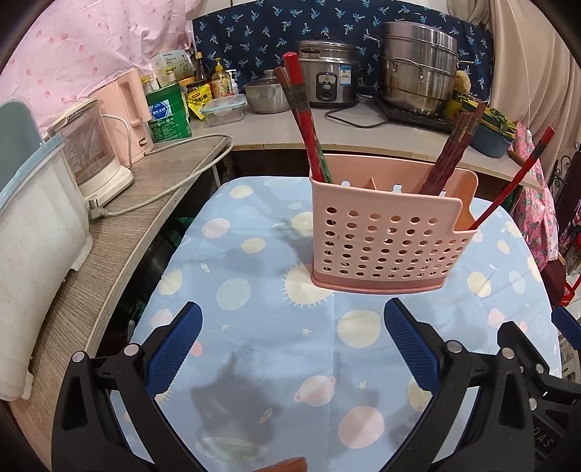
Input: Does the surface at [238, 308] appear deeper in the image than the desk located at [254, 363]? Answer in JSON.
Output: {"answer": true}
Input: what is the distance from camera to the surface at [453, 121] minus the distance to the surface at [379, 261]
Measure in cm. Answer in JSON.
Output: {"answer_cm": 34.5}
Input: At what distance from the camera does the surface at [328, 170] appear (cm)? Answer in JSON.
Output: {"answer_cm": 21.1}
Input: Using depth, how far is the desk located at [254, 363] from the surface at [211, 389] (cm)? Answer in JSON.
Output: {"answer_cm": 5.9}
